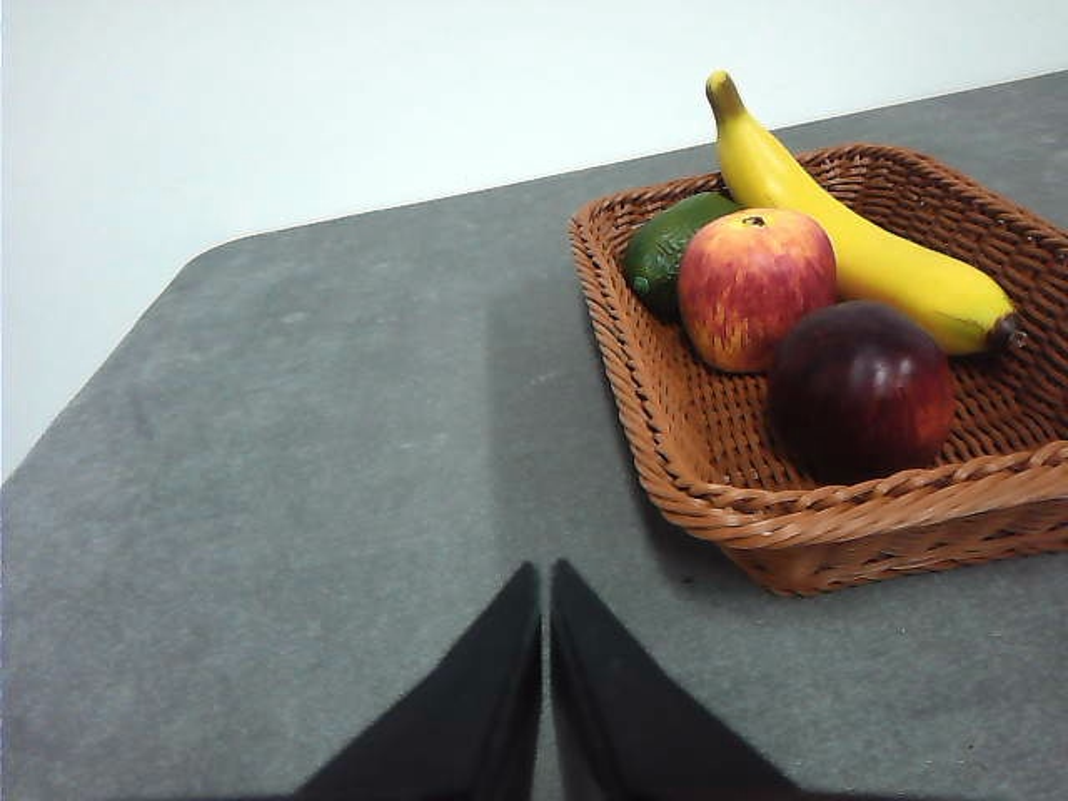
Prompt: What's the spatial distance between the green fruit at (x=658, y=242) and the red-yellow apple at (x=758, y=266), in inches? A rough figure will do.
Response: 3 inches

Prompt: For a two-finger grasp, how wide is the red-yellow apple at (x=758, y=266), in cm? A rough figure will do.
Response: 7 centimeters wide.

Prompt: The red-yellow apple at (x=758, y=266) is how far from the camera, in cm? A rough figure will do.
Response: Depth: 31 centimeters.

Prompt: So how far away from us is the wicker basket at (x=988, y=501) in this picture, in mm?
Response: 201 millimeters.

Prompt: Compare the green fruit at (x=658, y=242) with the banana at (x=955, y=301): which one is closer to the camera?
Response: The banana is closer.

